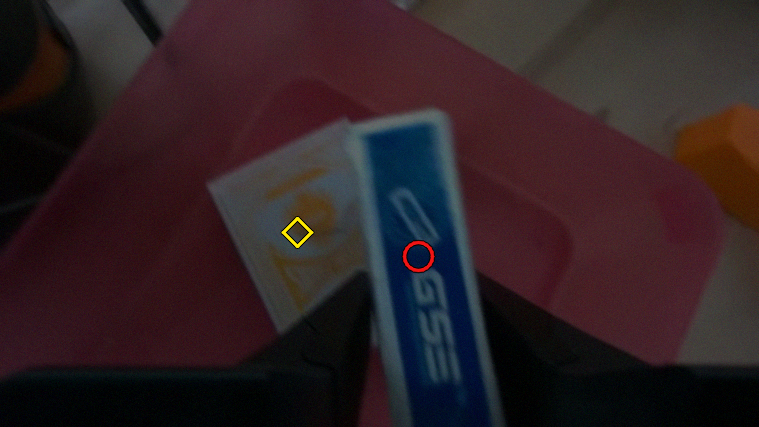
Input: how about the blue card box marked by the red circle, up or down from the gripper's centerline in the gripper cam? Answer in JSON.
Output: {"value": "up"}
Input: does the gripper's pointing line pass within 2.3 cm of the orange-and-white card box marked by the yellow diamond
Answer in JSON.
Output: {"value": false}
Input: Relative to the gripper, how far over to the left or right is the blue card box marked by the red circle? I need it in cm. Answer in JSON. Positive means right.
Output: {"right_cm": -0.3}
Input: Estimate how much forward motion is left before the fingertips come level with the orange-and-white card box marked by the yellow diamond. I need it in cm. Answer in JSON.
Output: {"value_cm": 4.9}
